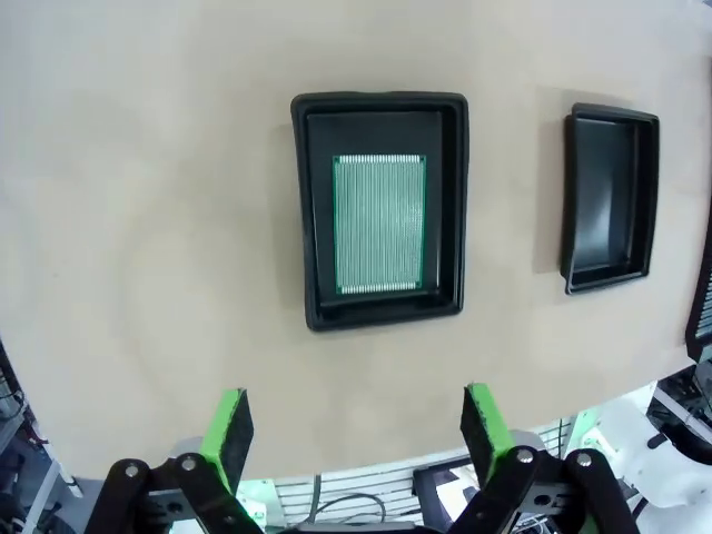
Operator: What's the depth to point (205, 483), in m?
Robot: 0.098 m
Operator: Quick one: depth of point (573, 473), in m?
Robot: 0.095 m
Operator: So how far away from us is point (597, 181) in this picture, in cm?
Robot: 36.6 cm
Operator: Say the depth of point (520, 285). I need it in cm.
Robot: 39.0 cm
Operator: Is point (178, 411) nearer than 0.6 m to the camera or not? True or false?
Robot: true
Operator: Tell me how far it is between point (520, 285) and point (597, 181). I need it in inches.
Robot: 5.6 in
